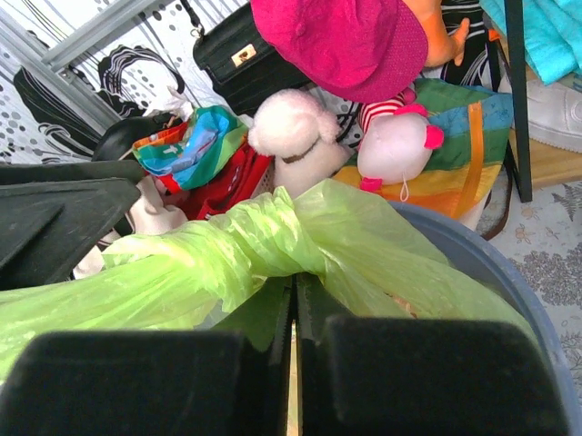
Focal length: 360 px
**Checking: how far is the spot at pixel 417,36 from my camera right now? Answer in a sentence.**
The spot at pixel 417,36 has a depth from the camera of 45.8 centimeters.

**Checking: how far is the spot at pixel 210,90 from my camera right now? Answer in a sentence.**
The spot at pixel 210,90 has a depth from the camera of 71.4 centimeters.

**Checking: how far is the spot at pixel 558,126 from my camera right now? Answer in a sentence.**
The spot at pixel 558,126 has a depth from the camera of 46.7 centimeters.

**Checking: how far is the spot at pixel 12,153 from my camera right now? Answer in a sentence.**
The spot at pixel 12,153 has a depth from the camera of 65.9 centimeters.

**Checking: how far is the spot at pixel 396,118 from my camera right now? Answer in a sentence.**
The spot at pixel 396,118 has a depth from the camera of 53.7 centimeters.

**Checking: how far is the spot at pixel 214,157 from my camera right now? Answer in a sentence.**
The spot at pixel 214,157 has a depth from the camera of 67.2 centimeters.

